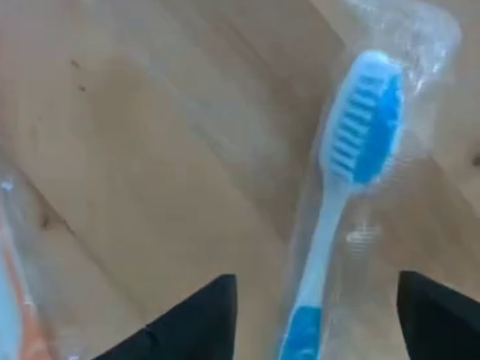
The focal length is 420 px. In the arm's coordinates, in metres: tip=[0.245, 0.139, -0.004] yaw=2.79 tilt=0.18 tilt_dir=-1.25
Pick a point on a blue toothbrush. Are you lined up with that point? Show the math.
Blue toothbrush: at (327, 215)
Where the gripper would land: (326, 284)
Error right in the picture: about 0.000 m
Error up in the picture: about 0.020 m
Picture right, in the arm's axes = (cos(yaw), sin(yaw)) = (cos(2.79), sin(2.79)) = (-0.939, 0.344)
Picture up, in the arm's axes = (-sin(yaw), cos(yaw)) = (-0.344, -0.939)
Move = error right * picture right + error up * picture up = 0.000 * (-0.939, 0.344) + 0.020 * (-0.344, -0.939) = (-0.007, -0.019) m
Goal = tip + move = (0.245, 0.139) + (-0.007, -0.019) = (0.238, 0.120) m
Length of the move = sqrt((-0.007)^2 + (-0.019)^2) = 0.02025 m
Lined up (within 0.02 m)? 0.02025 >= 0.02, so no
